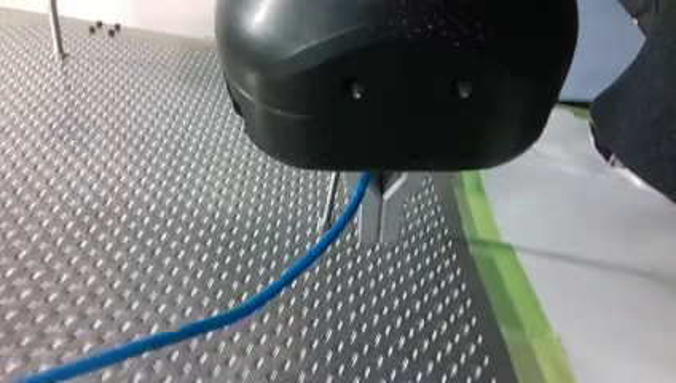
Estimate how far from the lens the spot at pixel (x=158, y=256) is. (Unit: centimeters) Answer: 41.8 cm
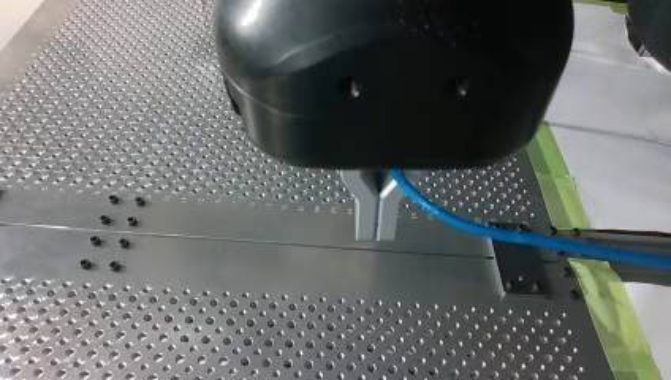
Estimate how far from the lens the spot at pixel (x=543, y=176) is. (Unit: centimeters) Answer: 66.0 cm
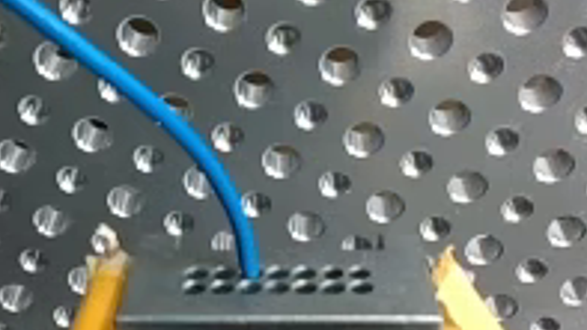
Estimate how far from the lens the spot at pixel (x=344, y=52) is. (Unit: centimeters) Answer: 20.2 cm
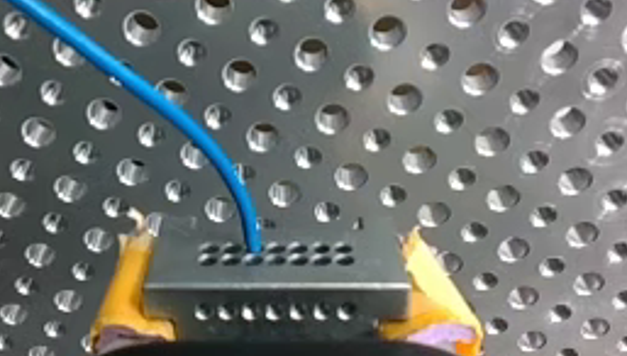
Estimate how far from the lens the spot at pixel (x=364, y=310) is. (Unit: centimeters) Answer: 11.5 cm
